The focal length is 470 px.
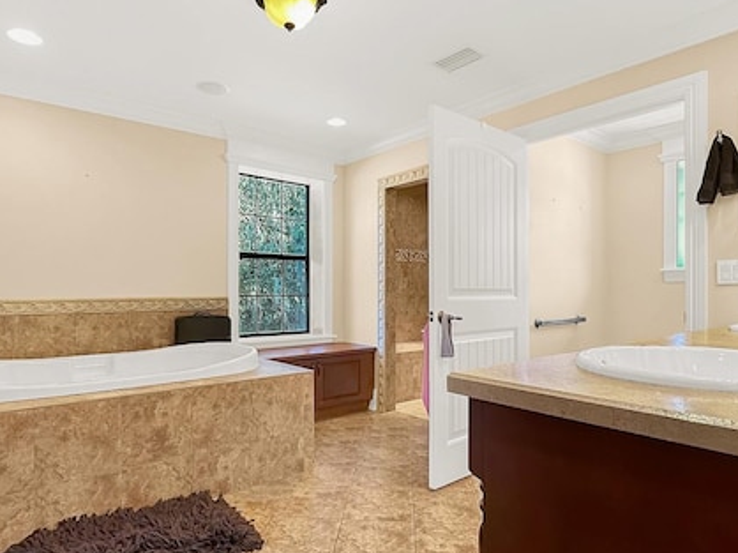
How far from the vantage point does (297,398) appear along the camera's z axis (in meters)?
2.66

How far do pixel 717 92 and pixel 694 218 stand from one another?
1.92 ft

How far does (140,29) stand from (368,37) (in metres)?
1.14

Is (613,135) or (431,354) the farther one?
(613,135)

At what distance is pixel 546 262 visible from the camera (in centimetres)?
390

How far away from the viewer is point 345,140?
4140 mm

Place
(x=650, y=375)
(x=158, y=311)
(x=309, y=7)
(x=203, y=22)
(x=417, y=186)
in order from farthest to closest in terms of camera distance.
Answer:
(x=417, y=186) > (x=158, y=311) > (x=203, y=22) > (x=309, y=7) > (x=650, y=375)

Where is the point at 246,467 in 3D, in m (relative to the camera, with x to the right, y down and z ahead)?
(-0.65, 1.00, 2.45)

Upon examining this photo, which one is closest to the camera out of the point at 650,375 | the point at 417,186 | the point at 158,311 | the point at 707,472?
the point at 707,472

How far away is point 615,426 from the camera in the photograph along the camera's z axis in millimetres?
724

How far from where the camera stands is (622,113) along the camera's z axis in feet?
8.79

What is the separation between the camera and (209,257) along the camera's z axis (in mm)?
3683

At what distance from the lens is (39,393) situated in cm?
200

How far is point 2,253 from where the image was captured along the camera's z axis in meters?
2.85

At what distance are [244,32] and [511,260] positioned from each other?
6.56ft

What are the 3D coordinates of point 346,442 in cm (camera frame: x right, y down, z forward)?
(-16, 116, 329)

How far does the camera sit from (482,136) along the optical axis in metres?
2.81

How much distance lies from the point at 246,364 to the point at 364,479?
3.04 ft

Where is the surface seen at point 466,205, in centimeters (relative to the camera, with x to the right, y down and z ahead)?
(54, -40, 270)

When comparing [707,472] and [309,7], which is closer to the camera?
[707,472]

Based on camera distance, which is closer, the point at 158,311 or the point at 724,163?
the point at 724,163

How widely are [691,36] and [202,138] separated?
3138 mm

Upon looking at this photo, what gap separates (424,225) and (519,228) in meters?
1.60
